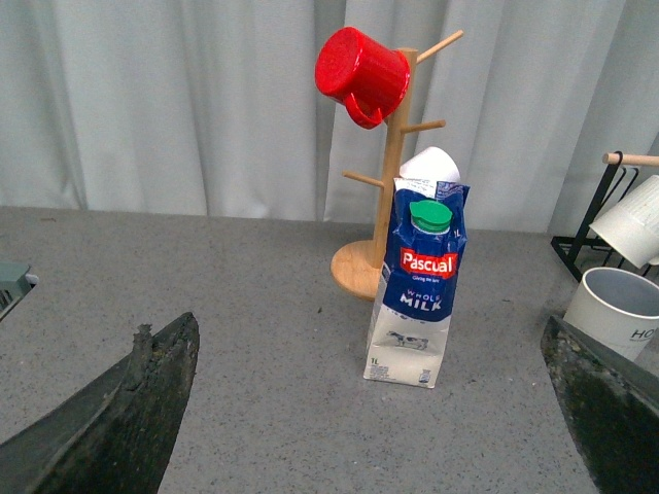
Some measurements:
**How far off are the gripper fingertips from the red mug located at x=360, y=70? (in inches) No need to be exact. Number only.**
13

